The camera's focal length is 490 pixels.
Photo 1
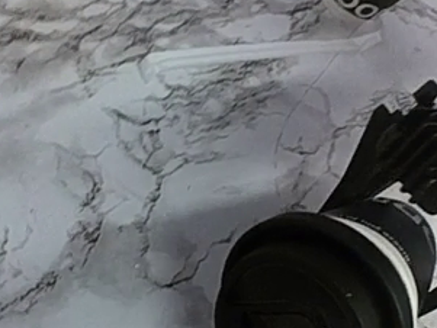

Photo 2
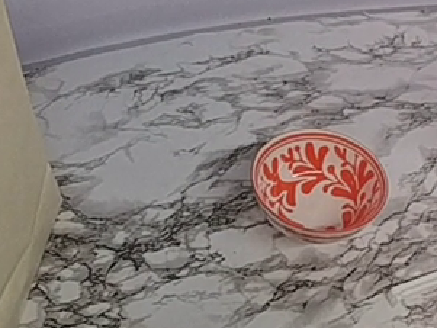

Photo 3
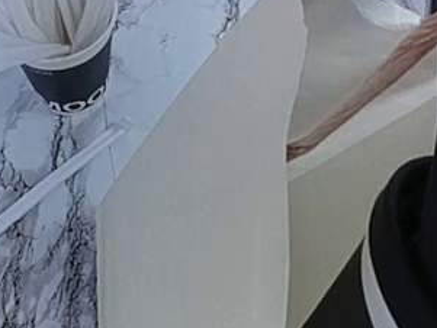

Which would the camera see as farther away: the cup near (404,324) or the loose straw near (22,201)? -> loose straw
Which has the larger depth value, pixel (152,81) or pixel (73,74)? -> pixel (152,81)
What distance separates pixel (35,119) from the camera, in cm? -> 41.4
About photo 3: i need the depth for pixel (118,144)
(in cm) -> 41.8
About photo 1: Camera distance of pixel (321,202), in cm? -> 30.9
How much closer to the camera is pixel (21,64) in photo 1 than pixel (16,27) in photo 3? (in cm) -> 5.8
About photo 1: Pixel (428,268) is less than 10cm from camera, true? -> No.
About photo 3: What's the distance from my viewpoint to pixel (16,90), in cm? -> 42.2
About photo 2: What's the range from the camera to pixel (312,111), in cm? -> 54.4
